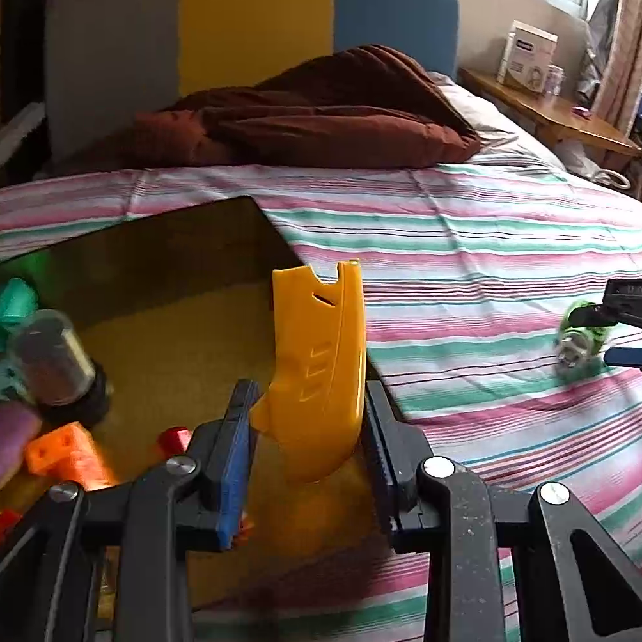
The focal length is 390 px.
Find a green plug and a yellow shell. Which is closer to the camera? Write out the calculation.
Green plug: pixel (579, 336), depth ≈ 28.4 cm
Yellow shell: pixel (320, 371), depth ≈ 10.5 cm
Comparison: 10.5 < 28.4
Answer: yellow shell
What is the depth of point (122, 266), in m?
0.318
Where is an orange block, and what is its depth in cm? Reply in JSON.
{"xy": [64, 448], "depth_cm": 18.1}
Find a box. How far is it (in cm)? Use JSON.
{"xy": [156, 250], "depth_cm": 32.6}
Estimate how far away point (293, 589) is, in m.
0.164
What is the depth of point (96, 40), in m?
0.727
